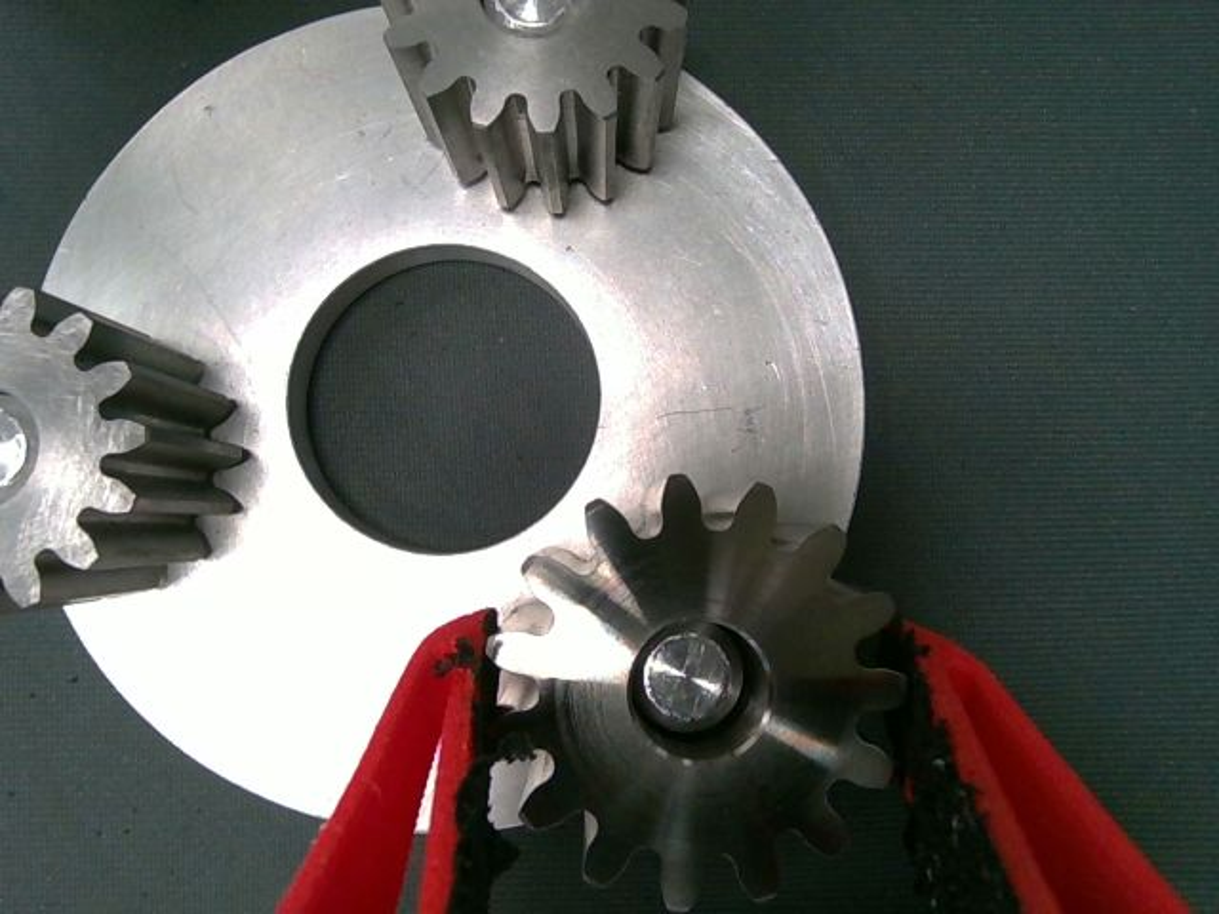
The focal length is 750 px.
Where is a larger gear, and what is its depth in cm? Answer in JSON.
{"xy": [111, 457], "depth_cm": 9.3}
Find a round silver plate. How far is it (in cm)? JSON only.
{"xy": [286, 181], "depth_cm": 11.9}
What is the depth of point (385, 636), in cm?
11.6
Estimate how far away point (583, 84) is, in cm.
9.6
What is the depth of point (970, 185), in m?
0.130
